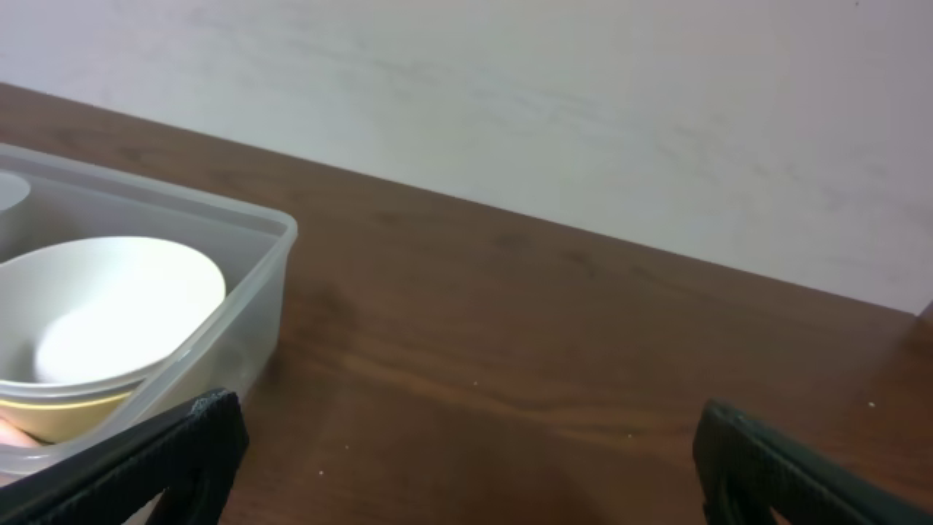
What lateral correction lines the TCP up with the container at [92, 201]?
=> Left 0.236 m
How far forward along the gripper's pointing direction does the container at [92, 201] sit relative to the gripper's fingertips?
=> 0.213 m
